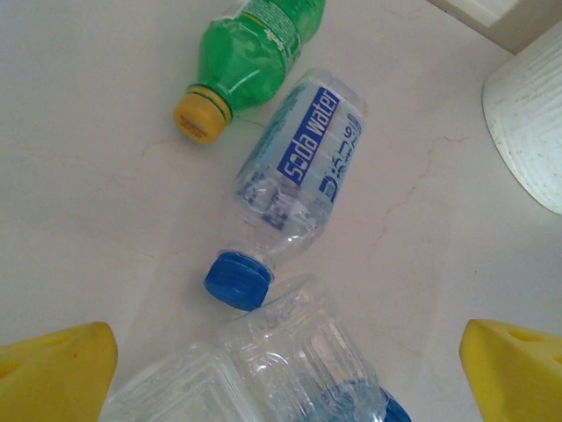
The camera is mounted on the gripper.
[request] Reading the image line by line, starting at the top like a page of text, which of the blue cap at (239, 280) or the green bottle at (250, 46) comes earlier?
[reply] The green bottle.
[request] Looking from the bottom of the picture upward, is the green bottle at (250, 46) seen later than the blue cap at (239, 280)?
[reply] Yes.
